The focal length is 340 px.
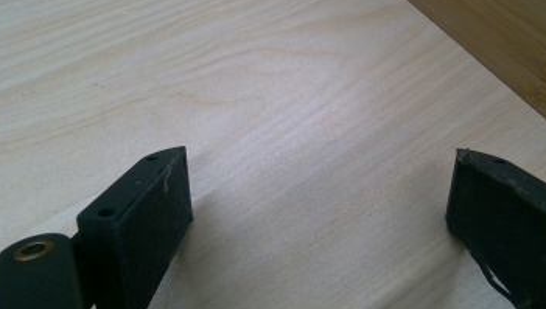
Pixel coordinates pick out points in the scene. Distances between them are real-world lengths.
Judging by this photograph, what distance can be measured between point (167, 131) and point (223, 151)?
22 millimetres

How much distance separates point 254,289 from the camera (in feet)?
0.304

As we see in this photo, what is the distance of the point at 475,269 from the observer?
9.1 cm

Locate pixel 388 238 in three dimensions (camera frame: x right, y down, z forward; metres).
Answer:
(0.034, 0.025, 0.097)

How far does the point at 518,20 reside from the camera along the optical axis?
106mm

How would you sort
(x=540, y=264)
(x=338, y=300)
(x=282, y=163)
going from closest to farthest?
(x=540, y=264) < (x=338, y=300) < (x=282, y=163)

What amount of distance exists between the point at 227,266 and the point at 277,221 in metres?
0.019

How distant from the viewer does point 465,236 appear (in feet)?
0.281

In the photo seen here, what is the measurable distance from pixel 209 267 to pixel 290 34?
9.4 cm

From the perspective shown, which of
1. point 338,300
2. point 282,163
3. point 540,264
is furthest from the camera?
point 282,163

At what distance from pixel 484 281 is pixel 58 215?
126 millimetres

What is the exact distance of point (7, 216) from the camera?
10.7cm

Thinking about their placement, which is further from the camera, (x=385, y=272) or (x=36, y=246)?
(x=385, y=272)

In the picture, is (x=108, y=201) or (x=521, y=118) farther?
(x=521, y=118)

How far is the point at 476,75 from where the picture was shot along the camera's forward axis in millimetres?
123

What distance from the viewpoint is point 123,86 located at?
129mm

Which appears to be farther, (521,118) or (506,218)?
(521,118)

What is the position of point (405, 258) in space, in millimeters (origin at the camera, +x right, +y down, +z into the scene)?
(38, 30, 94)

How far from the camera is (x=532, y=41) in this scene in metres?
0.104

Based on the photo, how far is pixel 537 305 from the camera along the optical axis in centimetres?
6.2

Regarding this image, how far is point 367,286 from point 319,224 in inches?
0.85

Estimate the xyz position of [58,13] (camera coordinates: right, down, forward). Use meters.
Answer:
(-0.093, -0.062, 0.151)
